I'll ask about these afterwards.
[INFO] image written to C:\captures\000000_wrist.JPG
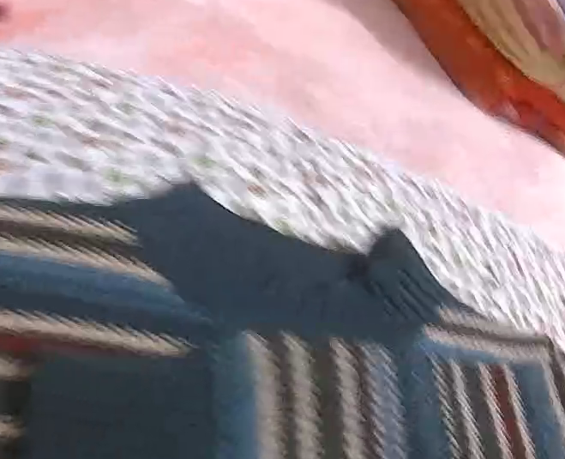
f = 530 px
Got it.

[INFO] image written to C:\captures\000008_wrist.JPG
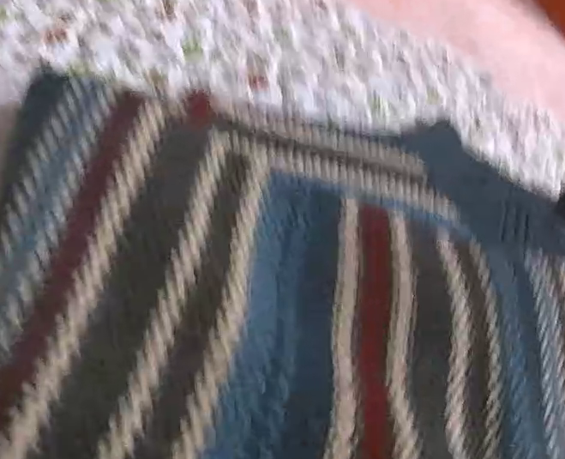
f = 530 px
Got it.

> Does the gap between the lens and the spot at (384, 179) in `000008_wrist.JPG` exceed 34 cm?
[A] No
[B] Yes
A
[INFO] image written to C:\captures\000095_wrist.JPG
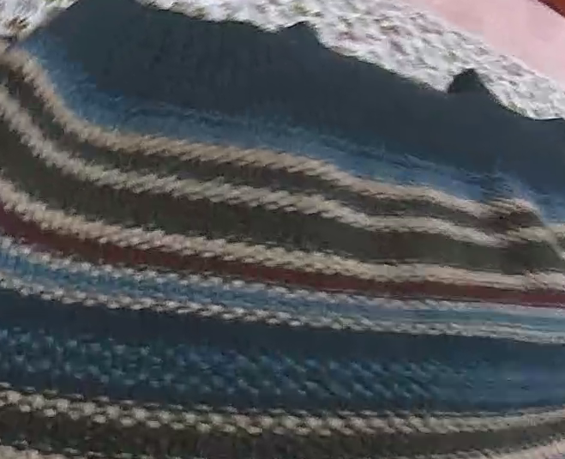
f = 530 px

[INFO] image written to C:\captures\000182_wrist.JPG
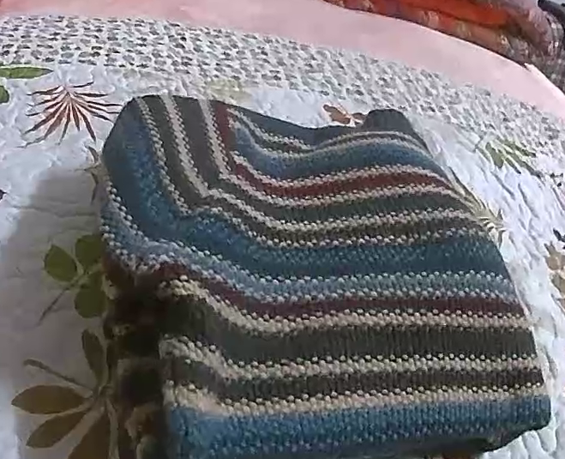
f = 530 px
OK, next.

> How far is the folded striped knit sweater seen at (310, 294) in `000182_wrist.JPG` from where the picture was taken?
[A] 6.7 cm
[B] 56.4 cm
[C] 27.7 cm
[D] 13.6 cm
C
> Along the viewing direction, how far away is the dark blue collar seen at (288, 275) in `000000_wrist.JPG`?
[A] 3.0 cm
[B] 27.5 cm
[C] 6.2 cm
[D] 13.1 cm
B
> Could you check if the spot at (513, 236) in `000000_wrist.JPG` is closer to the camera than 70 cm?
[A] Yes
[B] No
A
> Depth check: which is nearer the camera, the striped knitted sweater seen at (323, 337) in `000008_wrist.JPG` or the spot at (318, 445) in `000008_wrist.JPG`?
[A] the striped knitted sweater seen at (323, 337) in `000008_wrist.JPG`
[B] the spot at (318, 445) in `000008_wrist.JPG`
B
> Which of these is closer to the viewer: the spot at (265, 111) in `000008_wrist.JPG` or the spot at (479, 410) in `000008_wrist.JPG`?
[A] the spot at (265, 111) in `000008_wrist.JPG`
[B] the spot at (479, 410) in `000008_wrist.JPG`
B
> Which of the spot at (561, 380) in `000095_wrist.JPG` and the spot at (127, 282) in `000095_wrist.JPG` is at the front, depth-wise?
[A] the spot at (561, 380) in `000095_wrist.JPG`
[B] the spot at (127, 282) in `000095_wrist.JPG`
B
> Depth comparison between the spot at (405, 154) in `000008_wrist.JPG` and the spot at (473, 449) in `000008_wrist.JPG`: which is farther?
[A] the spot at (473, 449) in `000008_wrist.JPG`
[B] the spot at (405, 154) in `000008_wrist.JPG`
B
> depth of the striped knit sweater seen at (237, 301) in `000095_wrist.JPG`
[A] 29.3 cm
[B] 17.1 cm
B
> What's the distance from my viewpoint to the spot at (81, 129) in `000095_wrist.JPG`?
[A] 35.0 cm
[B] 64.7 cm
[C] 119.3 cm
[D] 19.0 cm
D
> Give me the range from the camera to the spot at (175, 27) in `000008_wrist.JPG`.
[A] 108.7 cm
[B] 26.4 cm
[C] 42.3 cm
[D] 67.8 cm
B
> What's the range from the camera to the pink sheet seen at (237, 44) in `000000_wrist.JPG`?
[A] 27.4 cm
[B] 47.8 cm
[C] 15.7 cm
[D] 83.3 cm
B
